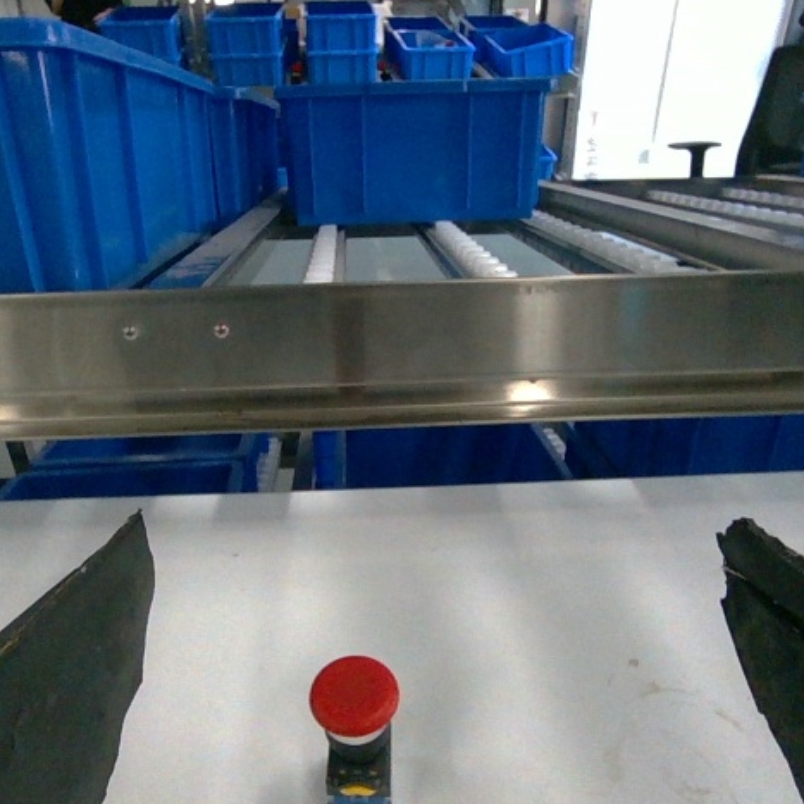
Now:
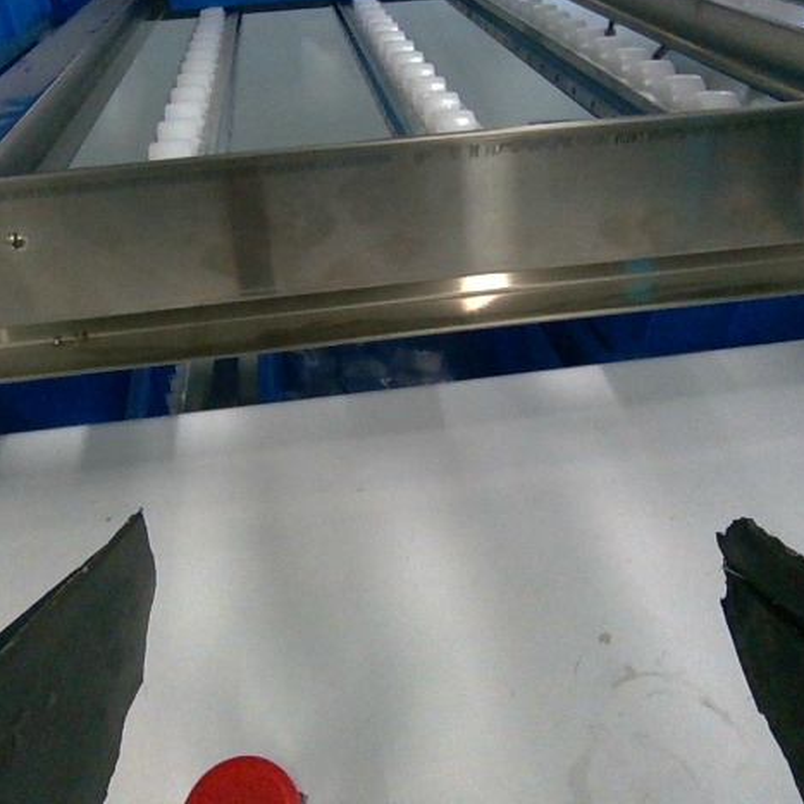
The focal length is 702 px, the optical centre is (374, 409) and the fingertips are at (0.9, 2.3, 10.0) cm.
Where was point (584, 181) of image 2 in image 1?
[620, 314]
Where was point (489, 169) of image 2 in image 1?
[539, 303]
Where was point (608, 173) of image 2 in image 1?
[641, 309]
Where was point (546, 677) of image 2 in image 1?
[585, 686]
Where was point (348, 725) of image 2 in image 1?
[422, 706]
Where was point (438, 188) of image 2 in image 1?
[502, 313]
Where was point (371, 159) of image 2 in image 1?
[447, 292]
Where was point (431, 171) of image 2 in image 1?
[494, 302]
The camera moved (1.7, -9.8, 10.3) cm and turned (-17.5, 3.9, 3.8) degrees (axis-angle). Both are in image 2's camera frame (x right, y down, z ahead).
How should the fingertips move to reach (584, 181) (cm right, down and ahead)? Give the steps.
Match in image 1: (620, 314)
Lens distortion: small
Corrected for the turn = (620, 314) rotated by (17.5, -3.9, -3.8) degrees = (574, 67)
Parallax in y = 67 - 181 = -114 px
Pixels from centre = 67 - 409 = -342 px
Depth = (focal length * move down - pixels from centre * move ahead) / parallax = (702 * (-9.8) - (-342) * 10.3) / (-114) = (-6879.6 - (-3522.6)) / (-114) = -3357 / (-114) = 29.4 cm
Right of the camera = (x - centre x) * depth / focal length = (584 - 374) * 29.4 / 702 = 8.8 cm
Down from the camera = (y - centre y) * depth / focal length = (181 - 409) * 29.4 / 702 = -9.5 cm
Offset = (right, down, depth) - fingertips = (8.8, -9.5, 29.4) - (0.9, 2.3, 10.0) = (7.9, -11.8, 19.4) cm
Would the fingertips close on that exact spot? no
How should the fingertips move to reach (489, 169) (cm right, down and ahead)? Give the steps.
Match in image 1: (539, 303)
Lens distortion: small
Corrected for the turn = (539, 303) rotated by (17.5, -3.9, -3.8) degrees = (488, 58)
Parallax in y = 58 - 169 = -111 px
Pixels from centre = 58 - 409 = -351 px
Depth = (focal length * move down - pixels from centre * move ahead) / parallax = (702 * (-9.8) - (-351) * 10.3) / (-111) = (-6879.6 - (-3615.3)) / (-111) = -3264.3 / (-111) = 29.4 cm
Right of the camera = (x - centre x) * depth / focal length = (489 - 374) * 29.4 / 702 = 4.8 cm
Down from the camera = (y - centre y) * depth / focal length = (169 - 409) * 29.4 / 702 = -10.1 cm
Offset = (right, down, depth) - fingertips = (4.8, -10.1, 29.4) - (0.9, 2.3, 10.0) = (3.9, -12.4, 19.4) cm
Would the fingertips close on that exact spot? no
